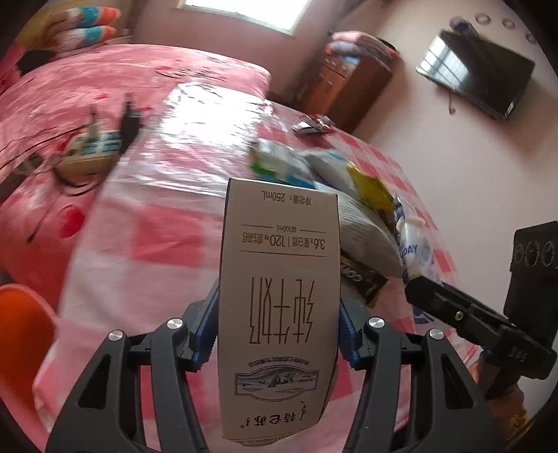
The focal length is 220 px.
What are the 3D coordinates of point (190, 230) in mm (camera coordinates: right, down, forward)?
(-69, 2, 164)

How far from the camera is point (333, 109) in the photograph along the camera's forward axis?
145.2 cm

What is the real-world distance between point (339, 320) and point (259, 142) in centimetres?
20.9

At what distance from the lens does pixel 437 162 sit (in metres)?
0.813

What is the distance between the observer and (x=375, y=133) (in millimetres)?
1331

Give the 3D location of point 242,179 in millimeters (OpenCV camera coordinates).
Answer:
(-15, -22, 94)

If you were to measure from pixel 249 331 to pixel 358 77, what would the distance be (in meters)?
1.739

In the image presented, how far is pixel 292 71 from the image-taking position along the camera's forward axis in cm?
204.8

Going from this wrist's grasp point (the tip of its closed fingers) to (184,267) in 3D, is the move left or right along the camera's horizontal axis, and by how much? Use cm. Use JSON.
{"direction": "left", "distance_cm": 6.6}

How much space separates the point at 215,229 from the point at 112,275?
0.092 metres

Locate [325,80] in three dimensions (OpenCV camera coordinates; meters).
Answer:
(0.458, -1.367, 1.608)

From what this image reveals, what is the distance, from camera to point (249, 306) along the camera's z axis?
3.22 inches

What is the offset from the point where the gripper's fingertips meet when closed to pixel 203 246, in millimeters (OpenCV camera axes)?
(-56, -20, 29)

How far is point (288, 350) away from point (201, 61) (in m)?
1.330

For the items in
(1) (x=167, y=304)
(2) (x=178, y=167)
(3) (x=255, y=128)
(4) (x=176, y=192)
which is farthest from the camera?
(3) (x=255, y=128)

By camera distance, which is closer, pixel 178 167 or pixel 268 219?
pixel 268 219

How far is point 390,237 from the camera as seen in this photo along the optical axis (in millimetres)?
218

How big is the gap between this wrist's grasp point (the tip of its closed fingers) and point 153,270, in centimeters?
8.5

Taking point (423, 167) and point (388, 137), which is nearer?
point (423, 167)

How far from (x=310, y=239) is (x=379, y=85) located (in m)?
1.785

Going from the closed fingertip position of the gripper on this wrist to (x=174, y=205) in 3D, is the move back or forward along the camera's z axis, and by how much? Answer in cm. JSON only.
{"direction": "forward", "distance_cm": 4.0}

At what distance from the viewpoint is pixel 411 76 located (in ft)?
3.234

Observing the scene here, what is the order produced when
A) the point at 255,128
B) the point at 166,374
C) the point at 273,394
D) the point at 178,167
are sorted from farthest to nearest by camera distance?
the point at 255,128, the point at 178,167, the point at 273,394, the point at 166,374

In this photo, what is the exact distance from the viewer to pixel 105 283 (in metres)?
0.107

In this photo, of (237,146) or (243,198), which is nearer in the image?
(243,198)

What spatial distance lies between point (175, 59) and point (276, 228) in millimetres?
1254

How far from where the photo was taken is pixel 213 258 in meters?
0.157
